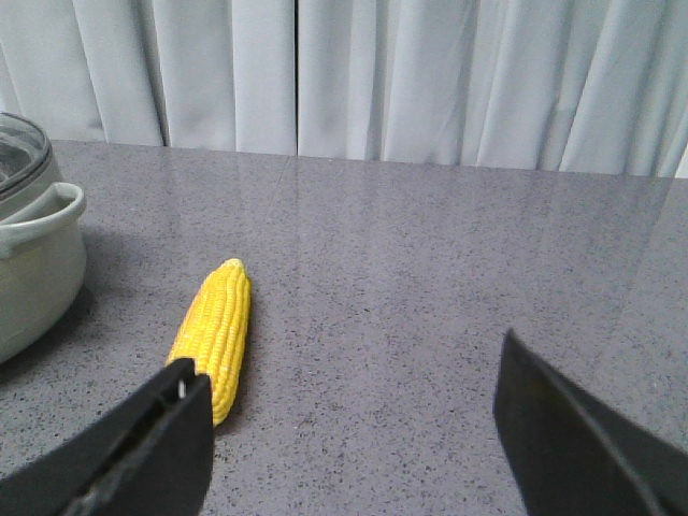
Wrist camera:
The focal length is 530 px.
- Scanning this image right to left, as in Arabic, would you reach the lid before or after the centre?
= after
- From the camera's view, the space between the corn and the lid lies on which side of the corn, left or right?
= left
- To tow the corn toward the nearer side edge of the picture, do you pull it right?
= no
